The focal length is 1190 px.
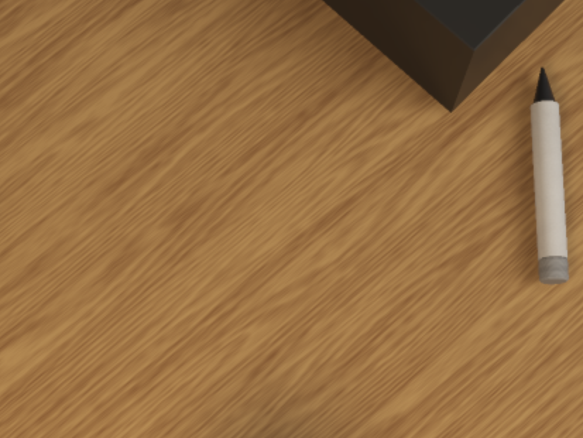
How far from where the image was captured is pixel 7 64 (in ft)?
2.378

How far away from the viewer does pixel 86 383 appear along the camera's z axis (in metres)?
0.670

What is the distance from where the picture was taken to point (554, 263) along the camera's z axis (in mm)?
675

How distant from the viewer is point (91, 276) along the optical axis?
688 millimetres

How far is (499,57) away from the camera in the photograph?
70.3 centimetres
